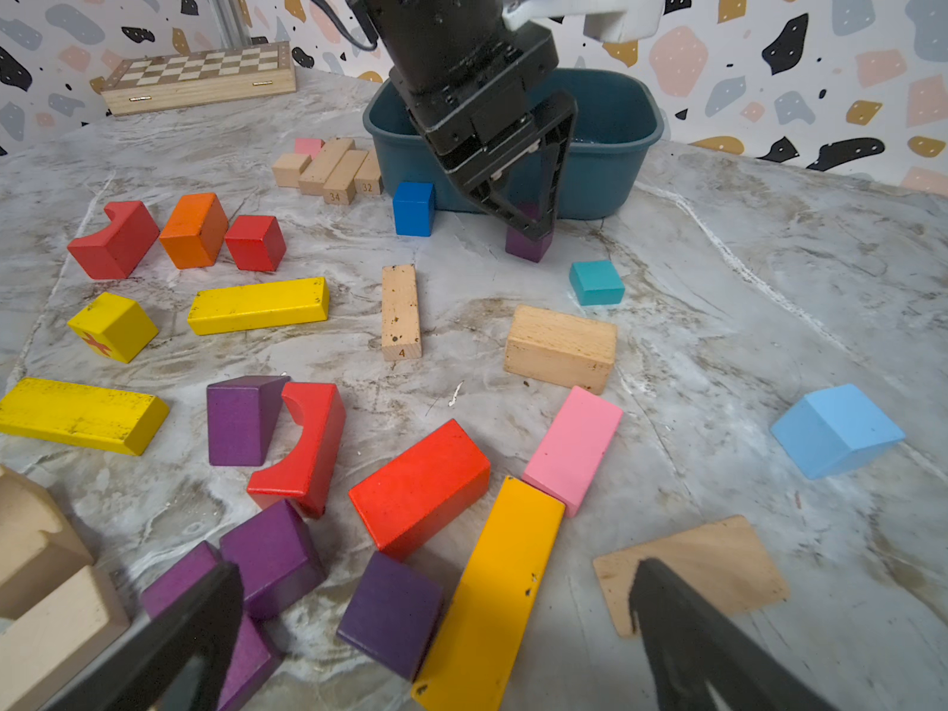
<question>To grab the purple cube @ column 389, row 610, do I steer left or right? Reply in plain English.</question>
<answer>Aligning the TCP with the purple cube @ column 389, row 610 requires a shift to the left.</answer>
<question>What is the depth gap between the gripper fingertips and the purple cube @ column 389, row 610, along the approach direction only, in centimeters? Reply in plain English.</question>
<answer>The remaining forward travel before the fingers are even with the purple cube @ column 389, row 610 is 3.0 cm.</answer>
